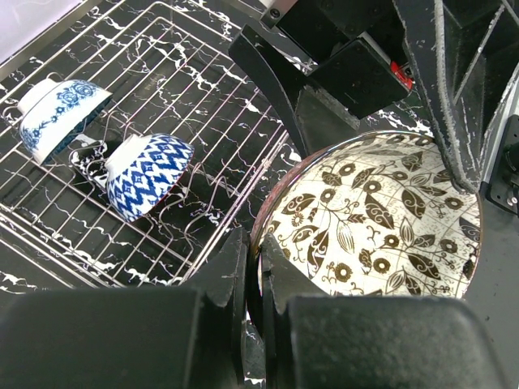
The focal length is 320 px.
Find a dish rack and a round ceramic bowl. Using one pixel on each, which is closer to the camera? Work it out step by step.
Dish rack: pixel (166, 69), depth ≈ 50.8 cm
Round ceramic bowl: pixel (148, 164), depth ≈ 31.8 cm
Comparison: 31.8 < 50.8
Closer: round ceramic bowl
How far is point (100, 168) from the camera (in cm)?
43.5
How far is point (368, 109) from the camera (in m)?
0.212
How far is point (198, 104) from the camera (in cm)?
48.9
